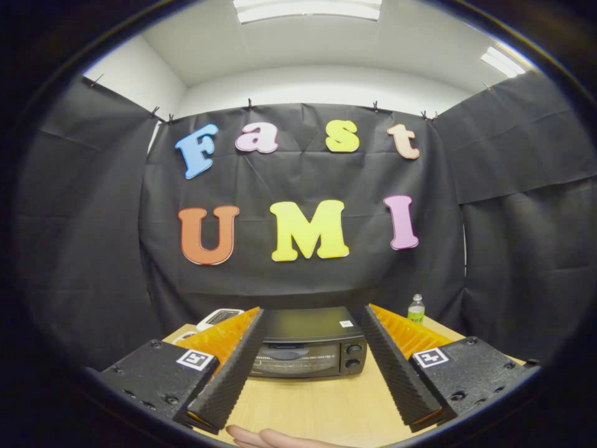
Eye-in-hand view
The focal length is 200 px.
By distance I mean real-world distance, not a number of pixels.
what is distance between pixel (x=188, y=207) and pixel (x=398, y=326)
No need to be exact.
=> 108cm.
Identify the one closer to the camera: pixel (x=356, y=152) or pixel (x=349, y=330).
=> Pixel (x=349, y=330).
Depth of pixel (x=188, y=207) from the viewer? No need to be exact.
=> 95cm.
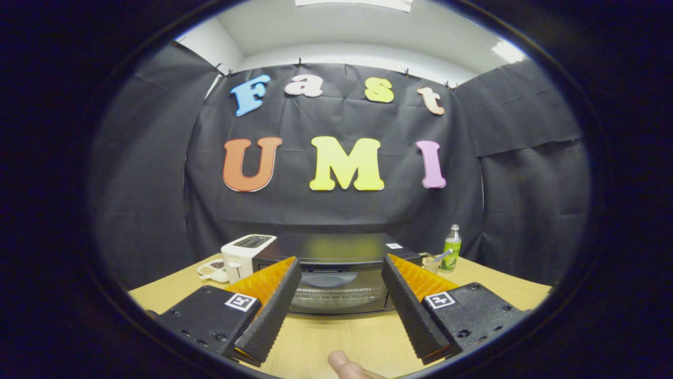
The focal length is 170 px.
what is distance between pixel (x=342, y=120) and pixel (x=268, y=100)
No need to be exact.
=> 48cm.
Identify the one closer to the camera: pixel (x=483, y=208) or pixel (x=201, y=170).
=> Pixel (x=201, y=170).
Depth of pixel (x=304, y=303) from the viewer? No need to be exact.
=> 27cm.
